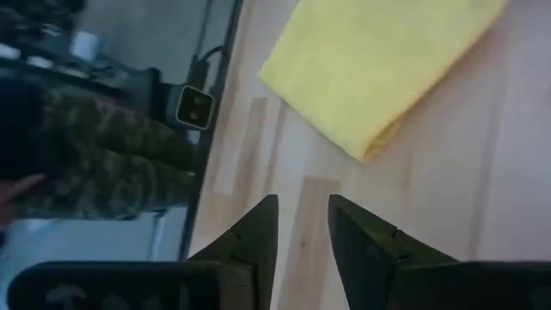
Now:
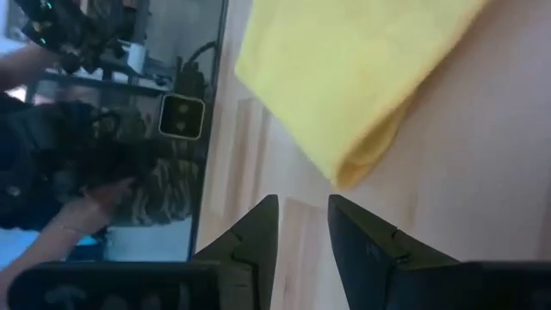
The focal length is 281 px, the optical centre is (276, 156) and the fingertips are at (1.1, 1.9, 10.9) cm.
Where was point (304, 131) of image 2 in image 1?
[331, 123]
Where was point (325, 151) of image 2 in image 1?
[356, 136]
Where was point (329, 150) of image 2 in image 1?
[359, 135]
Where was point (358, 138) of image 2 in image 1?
[383, 127]
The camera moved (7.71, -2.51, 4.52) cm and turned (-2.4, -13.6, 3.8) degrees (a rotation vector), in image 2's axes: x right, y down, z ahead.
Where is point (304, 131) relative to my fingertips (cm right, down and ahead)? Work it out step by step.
Match in image 1: (331, 123)
Lens distortion: small
With the camera's turn undone = (331, 123) rotated by (2.4, 13.6, -3.8) degrees = (403, 102)
Parallax in x = 403 - 304 = 99 px
Pixels from centre = 403 - 276 = 127 px
Depth = (focal length * move right - pixels from centre * move ahead) / parallax = (281 * 7.71 - 127 * 4.52) / 99 = (2166.51 - 574.04) / 99 = 1592.47 / 99 = 16.1 cm
Right of the camera = (x - centre x) * depth / focal length = (304 - 276) * 16.1 / 281 = 1.6 cm
Down from the camera = (y - centre y) * depth / focal length = (131 - 156) * 16.1 / 281 = -1.4 cm
From the fingertips = (right, down, depth) - fingertips = (1.6, -1.4, 16.1) - (1.1, 1.9, 10.9) = (0.5, -3.3, 5.2) cm
Would closing now pinch that exact spot? no
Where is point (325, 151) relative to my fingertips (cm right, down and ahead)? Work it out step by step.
Match in image 1: (356, 136)
Lens distortion: small
With the camera's turn undone = (356, 136) rotated by (2.4, 13.6, -3.8) degrees = (433, 113)
Parallax in x = 433 - 325 = 108 px
Pixels from centre = 433 - 276 = 157 px
Depth = (focal length * move right - pixels from centre * move ahead) / parallax = (281 * 7.71 - 157 * 4.52) / 108 = (2166.51 - 709.64) / 108 = 1456.87 / 108 = 13.5 cm
Right of the camera = (x - centre x) * depth / focal length = (325 - 276) * 13.5 / 281 = 2.4 cm
Down from the camera = (y - centre y) * depth / focal length = (151 - 156) * 13.5 / 281 = -0.2 cm
From the fingertips = (right, down, depth) - fingertips = (2.4, -0.2, 13.5) - (1.1, 1.9, 10.9) = (1.3, -2.1, 2.6) cm
Would closing now pinch that exact spot? no
